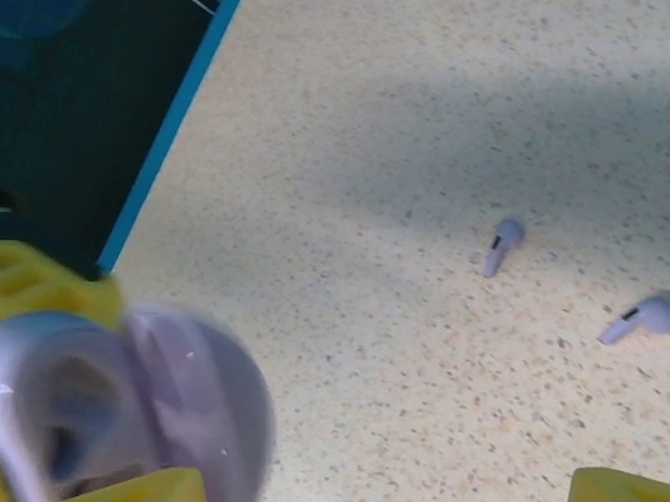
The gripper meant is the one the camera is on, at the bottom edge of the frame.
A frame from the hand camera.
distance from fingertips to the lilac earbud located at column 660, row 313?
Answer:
About 18.9 centimeters from the lilac earbud located at column 660, row 313.
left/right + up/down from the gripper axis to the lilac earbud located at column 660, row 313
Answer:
To line the gripper up with the lilac earbud located at column 660, row 313 in its own frame, it should move 11.6 centimeters right and 4.6 centimeters down.
